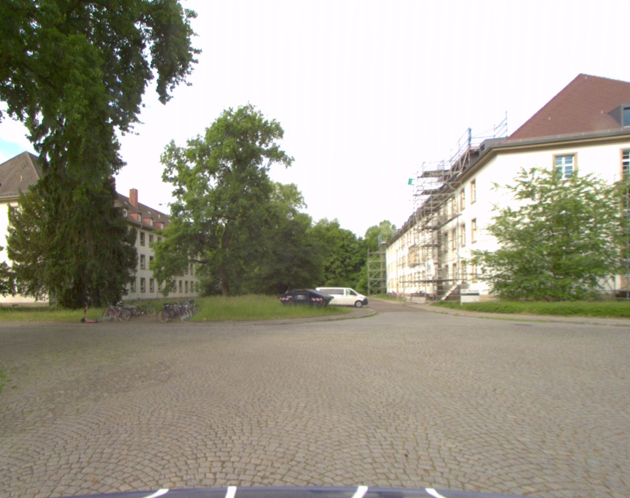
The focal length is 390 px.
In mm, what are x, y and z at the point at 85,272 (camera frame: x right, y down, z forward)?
(-16005, 1479, 24215)

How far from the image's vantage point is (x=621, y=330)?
1628cm

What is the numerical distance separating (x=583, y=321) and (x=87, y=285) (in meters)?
31.7

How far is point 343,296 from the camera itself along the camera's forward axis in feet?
129

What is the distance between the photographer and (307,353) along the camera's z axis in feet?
32.3

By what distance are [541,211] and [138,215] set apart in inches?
1942

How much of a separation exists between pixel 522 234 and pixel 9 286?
114 feet

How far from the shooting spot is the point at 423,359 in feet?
30.7

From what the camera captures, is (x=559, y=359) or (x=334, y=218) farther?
(x=334, y=218)

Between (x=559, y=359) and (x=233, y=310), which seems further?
(x=233, y=310)

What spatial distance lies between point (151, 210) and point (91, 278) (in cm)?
5043

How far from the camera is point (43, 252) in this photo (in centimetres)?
2373

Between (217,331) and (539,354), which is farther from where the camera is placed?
(217,331)

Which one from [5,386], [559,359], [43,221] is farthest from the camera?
[43,221]

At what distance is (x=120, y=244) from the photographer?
29.9m

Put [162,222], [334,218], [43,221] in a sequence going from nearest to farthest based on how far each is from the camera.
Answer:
[43,221] < [162,222] < [334,218]

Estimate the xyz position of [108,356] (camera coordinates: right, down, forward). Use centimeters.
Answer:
(-570, 289, 947)

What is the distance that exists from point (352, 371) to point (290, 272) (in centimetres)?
4785

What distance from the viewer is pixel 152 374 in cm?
742

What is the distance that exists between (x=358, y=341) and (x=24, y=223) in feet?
89.2

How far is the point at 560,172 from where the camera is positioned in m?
29.0

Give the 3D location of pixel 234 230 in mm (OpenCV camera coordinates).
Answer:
(-9496, -2140, 43603)

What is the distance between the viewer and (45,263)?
952 inches
